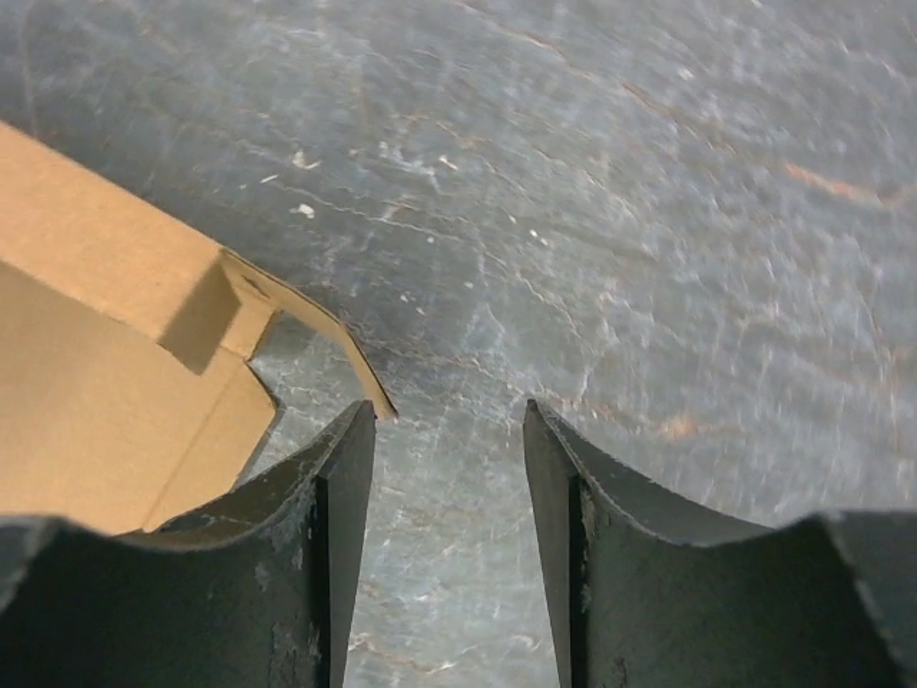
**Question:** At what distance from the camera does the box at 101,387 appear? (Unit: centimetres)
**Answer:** 25.4 centimetres.

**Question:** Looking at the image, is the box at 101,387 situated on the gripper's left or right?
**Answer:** Left.

